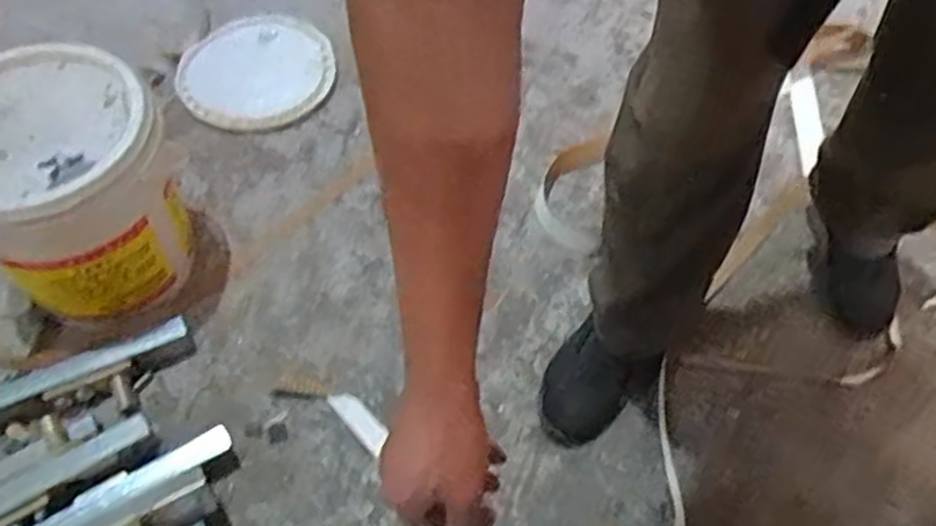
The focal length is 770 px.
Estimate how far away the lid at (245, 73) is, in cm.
137.0
